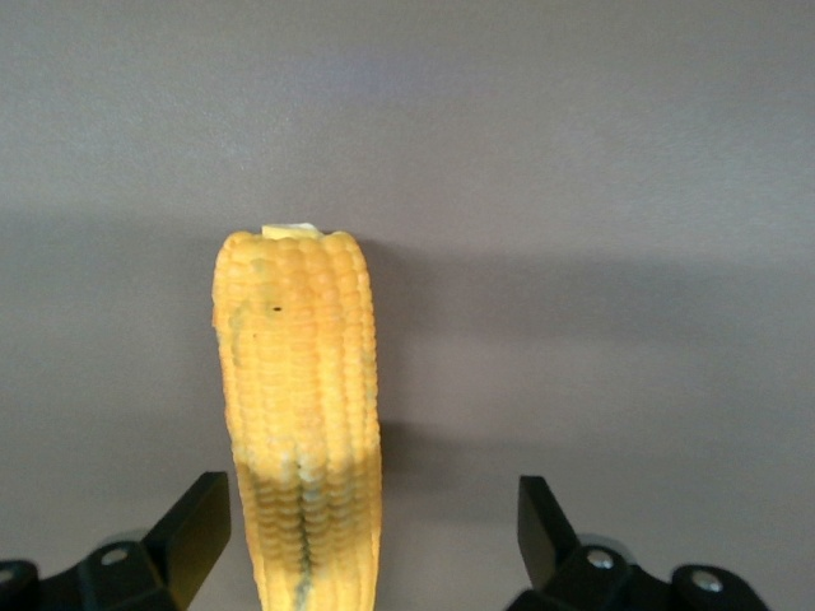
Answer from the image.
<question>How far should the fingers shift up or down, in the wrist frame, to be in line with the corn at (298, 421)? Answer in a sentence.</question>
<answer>The up/down move of the end effector in its own frame that lines it up with the corn at (298, 421) is 3cm up.</answer>
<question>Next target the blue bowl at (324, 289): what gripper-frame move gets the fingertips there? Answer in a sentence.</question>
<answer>I can't see the blue bowl here.</answer>
